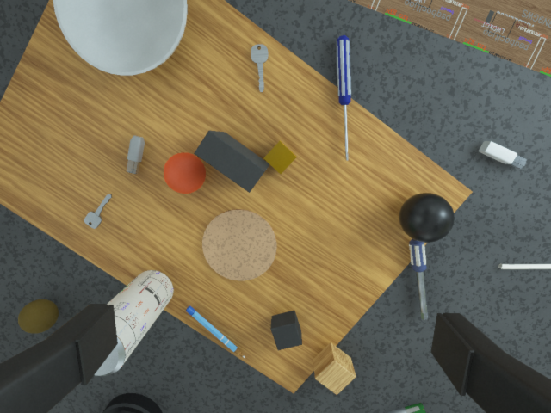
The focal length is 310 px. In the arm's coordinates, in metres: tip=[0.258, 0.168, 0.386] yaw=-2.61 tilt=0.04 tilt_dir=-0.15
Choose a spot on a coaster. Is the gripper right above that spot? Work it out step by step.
Coaster: pixel (239, 244)
Spot straight below the gripper: (284, 190)
Error right in the image ~ -0.056 m
Error up in the image ~ -0.071 m
Image right, in the arm's axes = (cos(yaw), sin(yaw)) = (cos(-2.61), sin(-2.61)) = (-0.862, -0.507)
Image up, in the arm's axes = (-sin(yaw), cos(yaw)) = (0.507, -0.862)
Move = error right * image right + error up * image up = -0.056 * (-0.862, -0.507) + (-0.071) * (0.507, -0.862) = (0.012, 0.090) m
Target = tip + move = (0.258, 0.168) + (0.012, 0.090) = (0.270, 0.258) m
Distance to move = sqrt(0.012**2 + 0.090**2) = 0.091 m
Lined up (within 0.02 m)? 0.091 >= 0.02, so no
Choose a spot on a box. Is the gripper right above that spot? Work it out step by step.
Box: pixel (232, 159)
Spot straight below the gripper: (284, 190)
Error right in the image ~ -0.051 m
Error up in the image ~ 0.041 m
Image right, in the arm's axes = (cos(yaw), sin(yaw)) = (cos(-2.61), sin(-2.61)) = (-0.862, -0.507)
Image up, in the arm's axes = (-sin(yaw), cos(yaw)) = (0.507, -0.862)
Move = error right * image right + error up * image up = -0.051 * (-0.862, -0.507) + 0.041 * (0.507, -0.862) = (0.065, -0.009) m
Target = tip + move = (0.258, 0.168) + (0.065, -0.009) = (0.323, 0.159) m
Distance to move = sqrt(0.065**2 + (-0.009)**2) = 0.066 m
Lined up (within 0.02 m)? 0.066 >= 0.02, so no
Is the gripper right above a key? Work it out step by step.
Key: pixel (260, 59)
Spot straight below the gripper: (284, 190)
Error right in the image ~ -0.033 m
Error up in the image ~ 0.148 m
Image right, in the arm's axes = (cos(yaw), sin(yaw)) = (cos(-2.61), sin(-2.61)) = (-0.862, -0.507)
Image up, in the arm's axes = (-sin(yaw), cos(yaw)) = (0.507, -0.862)
Move = error right * image right + error up * image up = -0.033 * (-0.862, -0.507) + 0.148 * (0.507, -0.862) = (0.103, -0.111) m
Target = tip + move = (0.258, 0.168) + (0.103, -0.111) = (0.361, 0.057) m
Distance to move = sqrt(0.103**2 + (-0.111)**2) = 0.151 m
Lined up (within 0.02 m)? 0.151 >= 0.02, so no
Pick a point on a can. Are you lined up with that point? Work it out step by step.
Can: pixel (136, 315)
Spot straight below the gripper: (284, 190)
Error right in the image ~ -0.149 m
Error up in the image ~ -0.121 m
Image right, in the arm's axes = (cos(yaw), sin(yaw)) = (cos(-2.61), sin(-2.61)) = (-0.862, -0.507)
Image up, in the arm's axes = (-sin(yaw), cos(yaw)) = (0.507, -0.862)
Move = error right * image right + error up * image up = -0.149 * (-0.862, -0.507) + (-0.121) * (0.507, -0.862) = (0.067, 0.180) m
Target = tip + move = (0.258, 0.168) + (0.067, 0.180) = (0.325, 0.348) m
Distance to move = sqrt(0.067**2 + 0.180**2) = 0.192 m
Lined up (within 0.02 m)? 0.192 >= 0.02, so no
